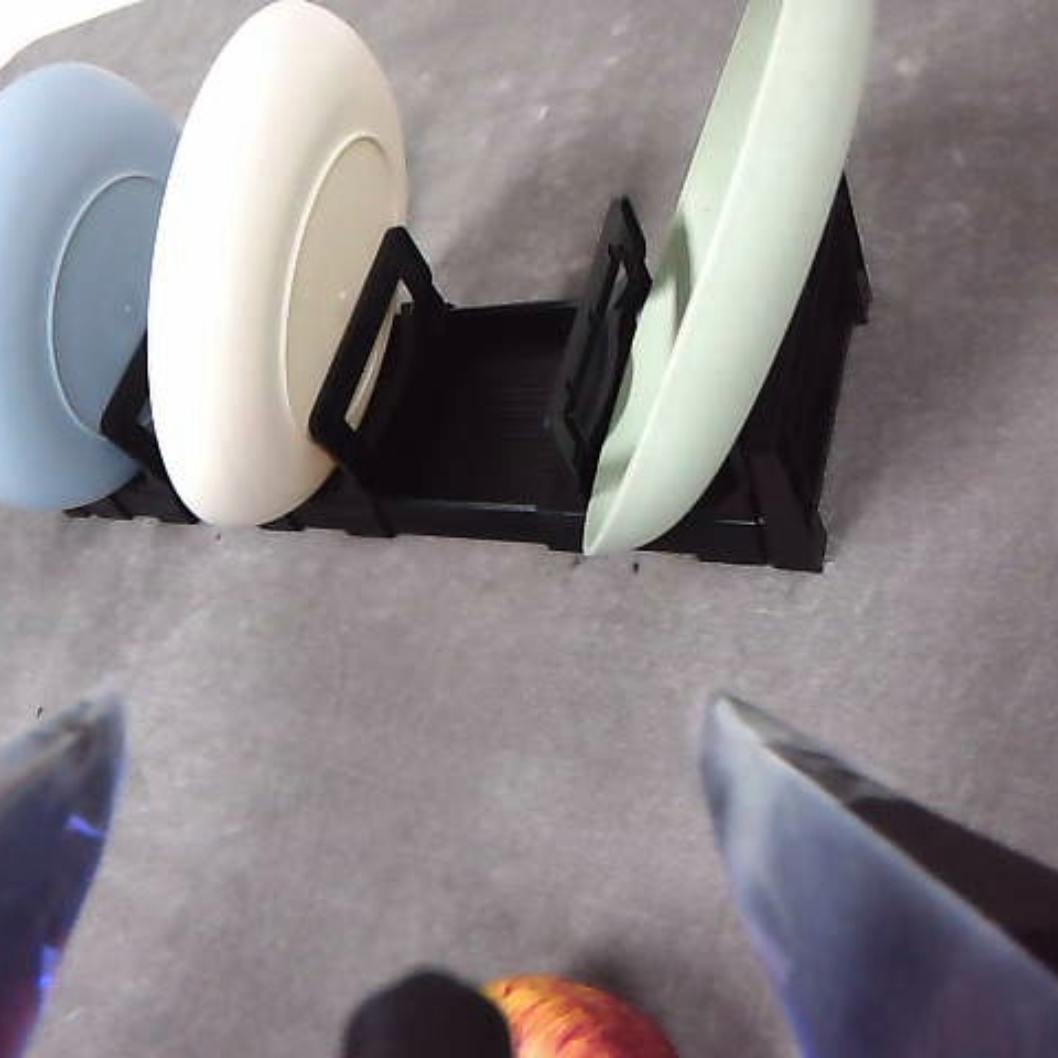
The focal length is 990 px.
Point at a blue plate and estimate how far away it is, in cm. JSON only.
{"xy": [23, 287], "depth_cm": 39.4}
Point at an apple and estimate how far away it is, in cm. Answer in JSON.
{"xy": [583, 1019], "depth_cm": 24.9}
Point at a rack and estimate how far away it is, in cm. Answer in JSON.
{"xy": [486, 419], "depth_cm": 44.0}
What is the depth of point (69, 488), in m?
0.458
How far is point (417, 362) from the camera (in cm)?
45.6
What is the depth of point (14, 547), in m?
0.569
